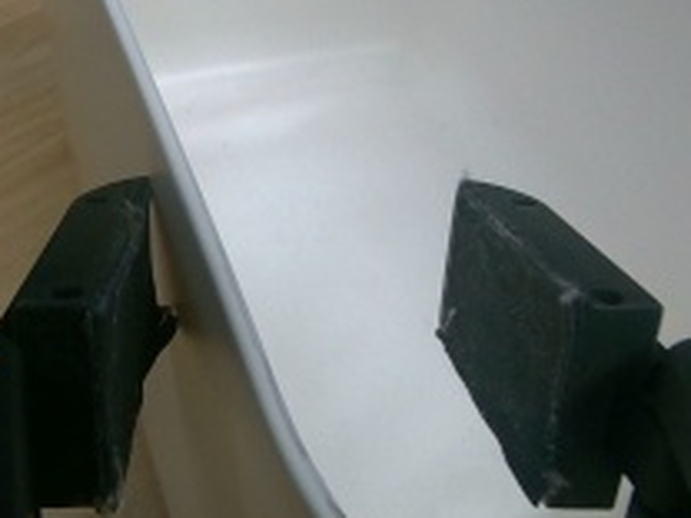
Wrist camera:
Give me the depth of point (111, 273).
A: 0.076 metres B: 0.153 metres

A

Now determine: point (237, 107) or point (84, 449), which is farther from the camera?
A: point (84, 449) B: point (237, 107)

B

How far into the scene is point (476, 194), counting from the camera?
A: 0.189 metres B: 0.099 metres C: 0.052 metres

B

Depth reading at point (323, 207)?
A: 0.096 metres B: 0.161 metres C: 0.269 metres

C

Is point (632, 366) nearer to the camera than point (373, 453), or the other way round?
A: point (632, 366) B: point (373, 453)

A

Distance from point (476, 194) to point (111, 273)?
A: 0.050 metres B: 0.099 metres

A

Point (237, 107) to point (373, 453), how far?
A: 0.385 metres B: 0.092 metres C: 0.148 metres D: 0.239 metres

C

